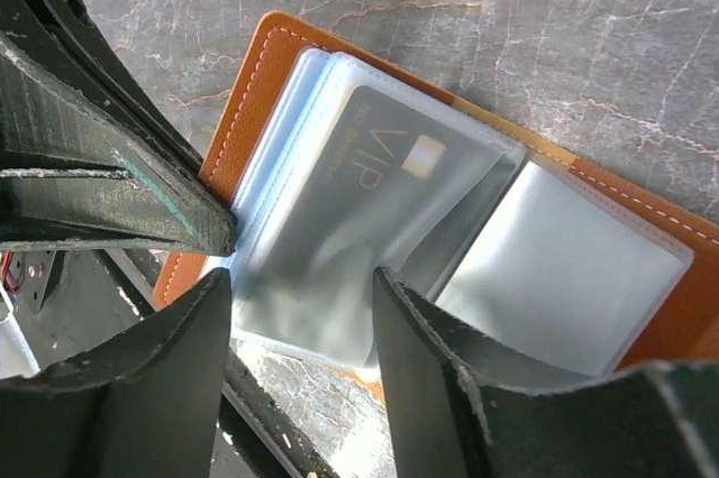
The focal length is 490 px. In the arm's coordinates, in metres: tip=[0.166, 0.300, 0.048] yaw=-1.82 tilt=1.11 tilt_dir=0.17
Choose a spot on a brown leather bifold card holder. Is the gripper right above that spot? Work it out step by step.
Brown leather bifold card holder: pixel (717, 321)
Going straight down, the gripper lands at: (302, 277)
Error right in the picture ≈ 0.098 m
Error up in the picture ≈ -0.009 m
Picture right, in the arm's axes = (cos(yaw), sin(yaw)) = (cos(-1.82), sin(-1.82)) = (-0.247, -0.969)
Picture up, in the arm's axes = (-sin(yaw), cos(yaw)) = (0.969, -0.247)
Move = error right · picture right + error up · picture up = 0.098 · (-0.247, -0.969) + (-0.009) · (0.969, -0.247) = (-0.033, -0.093) m
New position = tip + move = (0.166, 0.300) + (-0.033, -0.093) = (0.133, 0.207) m
Distance to move = √((-0.033)² + (-0.093)²) = 0.099 m
Lined up (within 0.02 m)? 0.099 ≥ 0.02, so no
